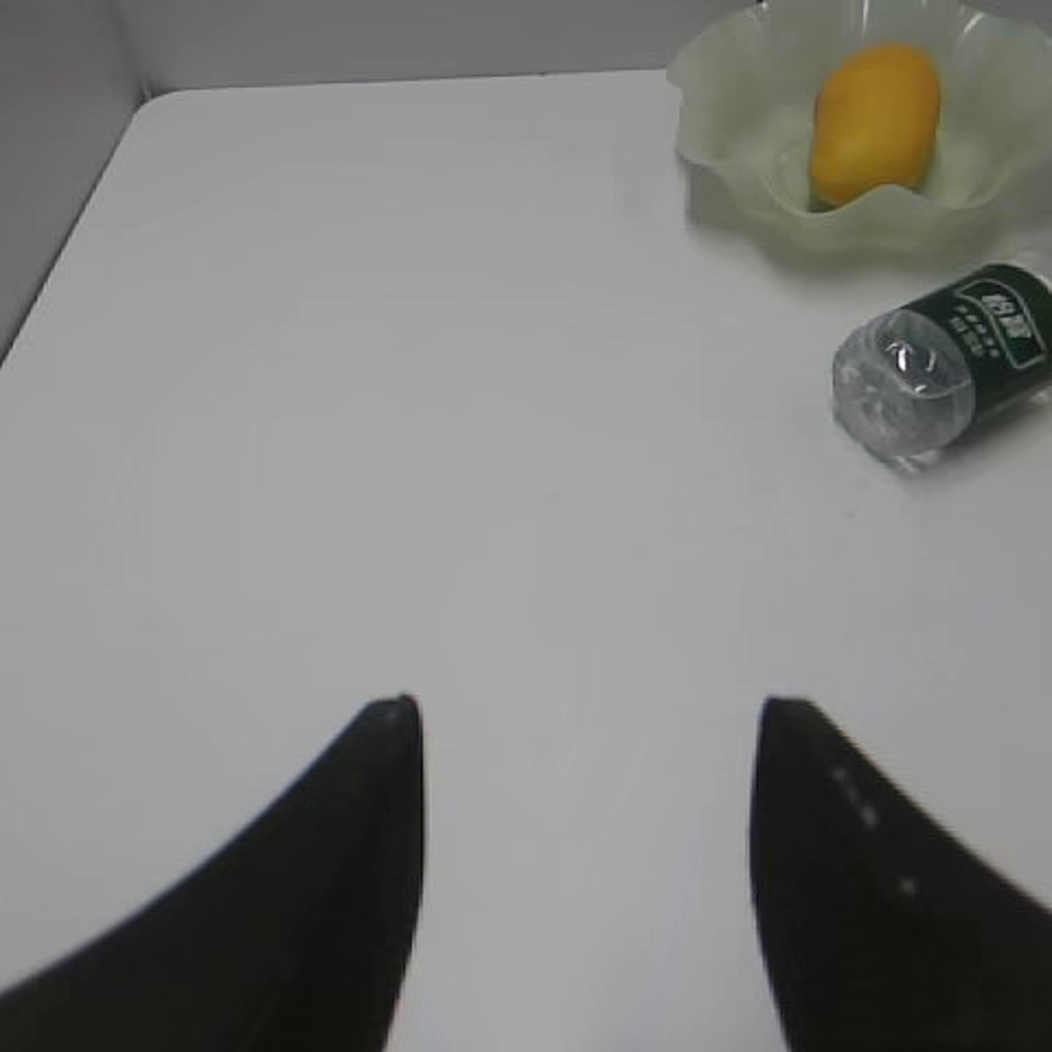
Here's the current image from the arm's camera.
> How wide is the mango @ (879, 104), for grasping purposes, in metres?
That'd be about 0.059 metres.
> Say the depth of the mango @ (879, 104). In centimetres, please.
That's 53.8 centimetres.
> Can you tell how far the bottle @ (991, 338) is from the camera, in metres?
Looks like 0.420 metres.
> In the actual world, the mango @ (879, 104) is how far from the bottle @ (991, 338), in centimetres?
It comes to 17.8 centimetres.
